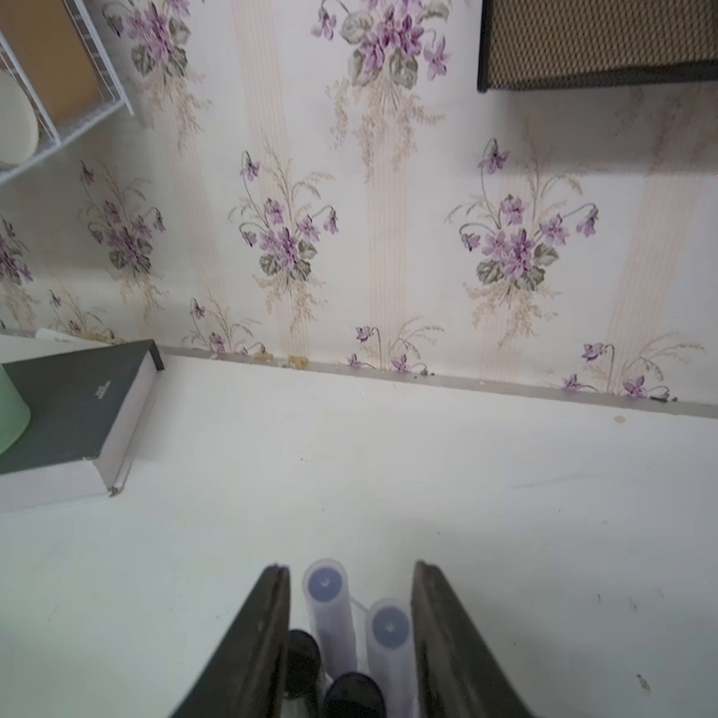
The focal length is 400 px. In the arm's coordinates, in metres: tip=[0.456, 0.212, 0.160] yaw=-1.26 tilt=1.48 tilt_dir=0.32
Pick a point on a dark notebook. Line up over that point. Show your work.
Dark notebook: pixel (58, 382)
Where the gripper would land: (362, 698)
Gap right in the image ~ -0.287 m
Gap up in the image ~ 0.259 m
Image right, in the arm's axes = (cos(yaw), sin(yaw)) = (cos(-1.26), sin(-1.26)) = (0.306, -0.952)
Image up, in the arm's axes = (-sin(yaw), cos(yaw)) = (0.952, 0.306)
Move = gap right * image right + gap up * image up = -0.287 * (0.306, -0.952) + 0.259 * (0.952, 0.306) = (0.159, 0.352) m
Goal = tip + move = (0.456, 0.212) + (0.159, 0.352) = (0.615, 0.564) m
Length of the move = sqrt(0.159**2 + 0.352**2) = 0.386 m
Already lined up (within 0.02 m)? 0.386 >= 0.02, so no
